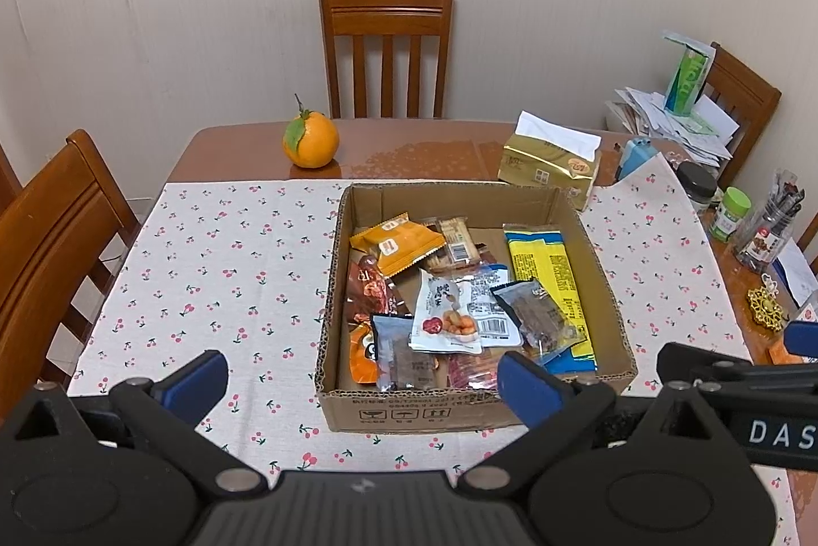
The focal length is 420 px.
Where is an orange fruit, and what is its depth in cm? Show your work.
Position in the image: (311, 143)
Edges: (300, 168), (321, 113)
Span in pixels = sqrt((321 - 300)^2 + (168 - 113)^2) = 59 px
True span ≈ 8.2 cm
Depth = focal length * true span / span in pixels = 420 * 8.2 / 59 = 58.4 cm
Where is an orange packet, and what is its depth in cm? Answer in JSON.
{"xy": [396, 242], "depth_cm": 40.0}
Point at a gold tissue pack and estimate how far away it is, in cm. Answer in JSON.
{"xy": [550, 163], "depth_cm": 49.8}
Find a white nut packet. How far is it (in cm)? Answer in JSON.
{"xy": [445, 313], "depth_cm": 35.4}
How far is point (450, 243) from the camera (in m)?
0.427
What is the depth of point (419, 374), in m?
0.320
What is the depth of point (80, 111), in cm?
130.5
